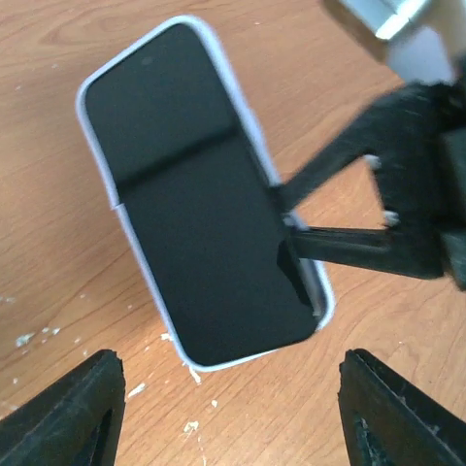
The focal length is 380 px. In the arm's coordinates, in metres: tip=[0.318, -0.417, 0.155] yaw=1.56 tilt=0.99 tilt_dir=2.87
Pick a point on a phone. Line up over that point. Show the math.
Phone: at (170, 126)
Spot straight below the gripper: (141, 412)
Offset right in the image ≈ -0.016 m (measured in the arm's xy plane; from this camera angle, the point appears right of the landing spot)
Offset up in the image ≈ 0.108 m
Image right, in the arm's axes = (cos(yaw), sin(yaw)) = (cos(1.56), sin(1.56)) = (0.011, 1.000)
Image up, in the arm's axes = (-sin(yaw), cos(yaw)) = (-1.000, 0.011)
Move = offset right × image right + offset up × image up = -0.016 × (0.011, 1.000) + 0.108 × (-1.000, 0.011) = (-0.108, -0.015) m
Goal = tip + move = (0.318, -0.417) + (-0.108, -0.015) = (0.210, -0.432) m
Length of the move = √((-0.108)² + (-0.015)²) = 0.109 m
Lined up before the move (within 0.02 m)? 0.109 ≥ 0.02, so no
